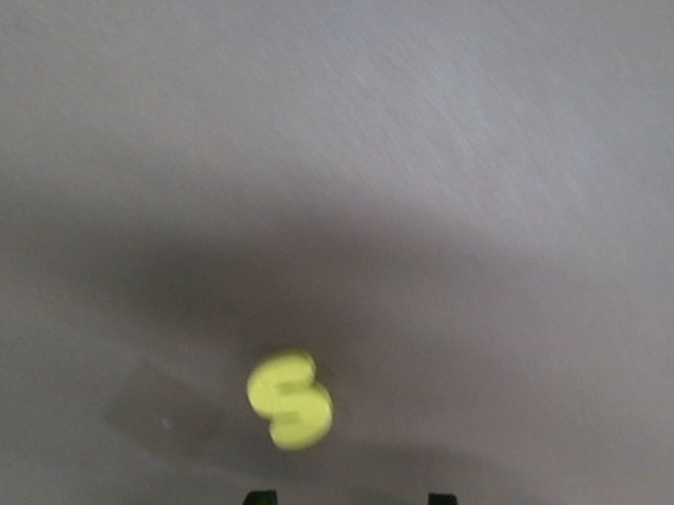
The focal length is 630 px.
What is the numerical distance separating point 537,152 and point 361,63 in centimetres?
5.4

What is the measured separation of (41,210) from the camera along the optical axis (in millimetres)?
180

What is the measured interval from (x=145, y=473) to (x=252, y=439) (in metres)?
0.033

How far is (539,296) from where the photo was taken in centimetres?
17.5

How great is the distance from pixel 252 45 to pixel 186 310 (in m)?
0.074

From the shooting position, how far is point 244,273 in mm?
179

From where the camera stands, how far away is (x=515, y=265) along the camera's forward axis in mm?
174

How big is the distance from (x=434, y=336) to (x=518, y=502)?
59 millimetres

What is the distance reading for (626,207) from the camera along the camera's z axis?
0.171 m

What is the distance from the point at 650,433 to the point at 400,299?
87mm

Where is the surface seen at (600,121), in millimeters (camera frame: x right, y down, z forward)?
(73, -36, 169)

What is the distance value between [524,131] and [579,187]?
0.022 meters

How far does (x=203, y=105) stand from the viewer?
0.573 feet

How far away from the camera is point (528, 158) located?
171 millimetres

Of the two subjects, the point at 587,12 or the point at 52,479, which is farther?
the point at 52,479

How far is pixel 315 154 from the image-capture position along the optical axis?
0.174 metres

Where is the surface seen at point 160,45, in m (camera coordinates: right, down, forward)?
(-0.046, -0.054, 0.174)

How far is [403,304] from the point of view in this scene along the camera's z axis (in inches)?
6.98

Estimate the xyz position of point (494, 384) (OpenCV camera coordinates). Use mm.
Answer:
(46, 39, 178)
